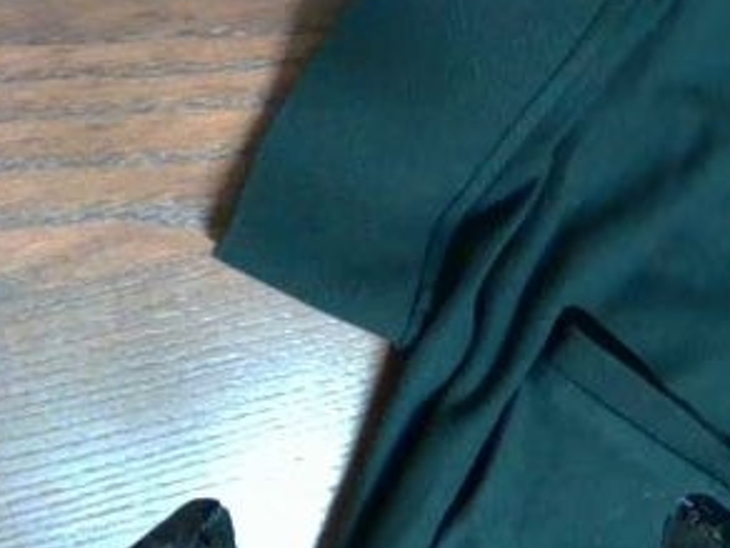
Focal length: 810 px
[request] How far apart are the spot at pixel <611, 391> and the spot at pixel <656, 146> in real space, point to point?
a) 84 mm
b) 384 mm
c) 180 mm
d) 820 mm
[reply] a
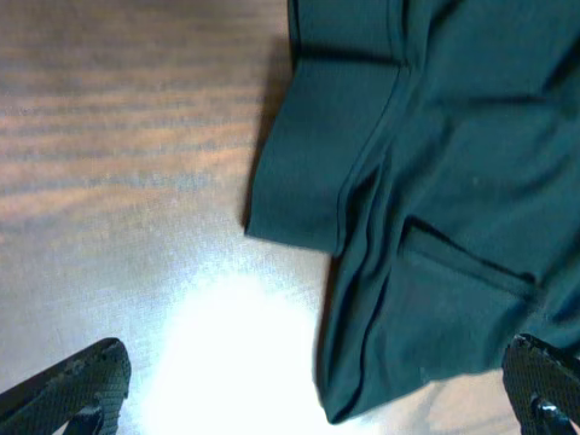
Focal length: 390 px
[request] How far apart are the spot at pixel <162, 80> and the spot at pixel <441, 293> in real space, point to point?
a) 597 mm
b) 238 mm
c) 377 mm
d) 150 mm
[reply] b
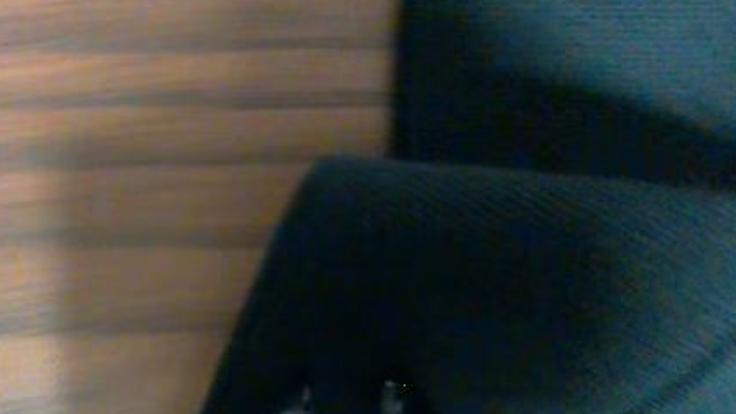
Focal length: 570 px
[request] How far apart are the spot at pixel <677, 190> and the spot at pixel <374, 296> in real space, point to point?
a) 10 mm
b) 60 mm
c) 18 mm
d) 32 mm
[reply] b
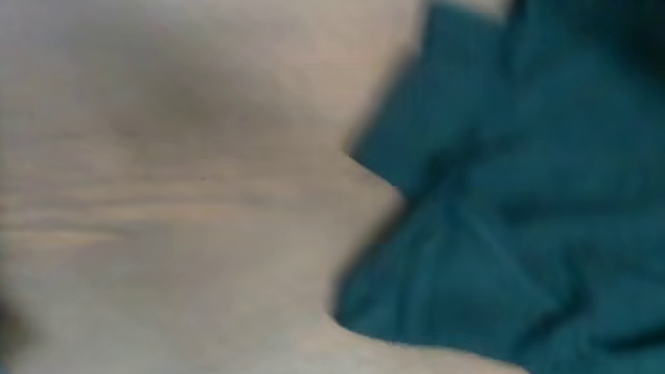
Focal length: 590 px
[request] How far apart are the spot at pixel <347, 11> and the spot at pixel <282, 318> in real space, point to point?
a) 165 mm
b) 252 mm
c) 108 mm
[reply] b
